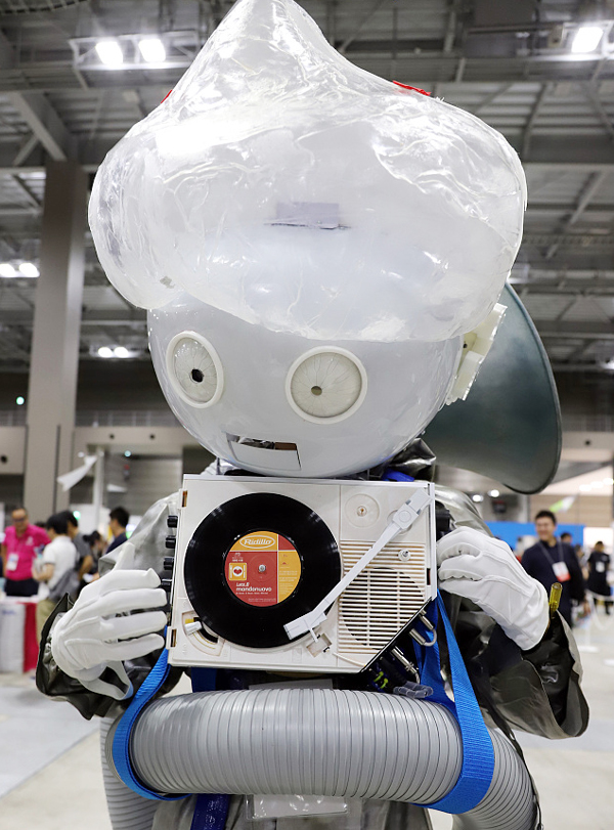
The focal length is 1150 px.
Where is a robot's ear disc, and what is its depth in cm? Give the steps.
Pixel: (506, 410)
Edge pixels: (493, 478), (514, 292)
Size in pixels = √((514 − 493)² + (478 − 292)²) = 187 px
True size ≈ 26.2 cm
Depth = focal length × true size / size in pixels = 1150 × 26.2 / 187 = 161.1 cm
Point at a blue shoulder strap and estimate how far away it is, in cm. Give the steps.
Pixel: (459, 707)
Edge pixels: (401, 474), (475, 805)
Size in pixels = √((475 − 401)² + (805 − 474)²) = 339 px
True size ≈ 35.9 cm
Depth = focal length × true size / size in pixels = 1150 × 35.9 / 339 = 121.8 cm
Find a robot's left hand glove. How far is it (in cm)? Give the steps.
Pixel: (493, 583)
Edge pixels: (444, 536), (543, 632)
Size in pixels = √((543 − 444)² + (632 − 536)²) = 138 px
True size ≈ 15.9 cm
Depth = focal length × true size / size in pixels = 1150 × 15.9 / 138 = 132.5 cm
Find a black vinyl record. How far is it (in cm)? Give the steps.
Pixel: (260, 567)
Edge pixels: (203, 620), (315, 514)
Size in pixels = √((315 − 203)² + (620 − 514)²) = 154 px
True size ≈ 17.2 cm
Depth = focal length × true size / size in pixels = 1150 × 17.2 / 154 = 128.4 cm
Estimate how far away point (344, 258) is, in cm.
116.4
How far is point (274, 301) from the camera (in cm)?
117.9
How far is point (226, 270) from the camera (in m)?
1.175
